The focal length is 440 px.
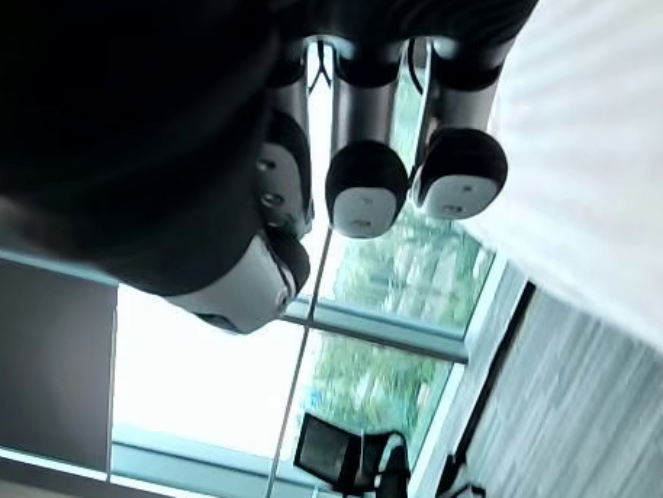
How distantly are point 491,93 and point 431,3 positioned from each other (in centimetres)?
5.5

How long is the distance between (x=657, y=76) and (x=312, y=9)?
0.45m

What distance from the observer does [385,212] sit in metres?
0.15

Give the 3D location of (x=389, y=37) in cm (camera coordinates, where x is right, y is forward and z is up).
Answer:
(1.3, 10.6, 4.9)

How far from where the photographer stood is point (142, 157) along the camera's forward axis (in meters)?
0.06

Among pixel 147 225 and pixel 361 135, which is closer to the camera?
pixel 147 225

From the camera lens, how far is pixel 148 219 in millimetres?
72

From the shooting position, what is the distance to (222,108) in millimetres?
65

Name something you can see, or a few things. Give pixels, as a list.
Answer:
- window (382, 356)

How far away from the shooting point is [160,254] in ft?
0.27

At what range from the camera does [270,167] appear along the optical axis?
4.63 inches

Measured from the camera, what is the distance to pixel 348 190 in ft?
0.45

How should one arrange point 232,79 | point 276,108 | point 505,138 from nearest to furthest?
1. point 232,79
2. point 276,108
3. point 505,138

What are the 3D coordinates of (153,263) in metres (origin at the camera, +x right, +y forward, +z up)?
(-0.034, 0.084, -0.003)

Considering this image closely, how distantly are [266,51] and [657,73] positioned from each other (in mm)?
465

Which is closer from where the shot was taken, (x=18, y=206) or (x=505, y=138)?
(x=18, y=206)

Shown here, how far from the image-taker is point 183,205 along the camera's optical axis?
73 millimetres
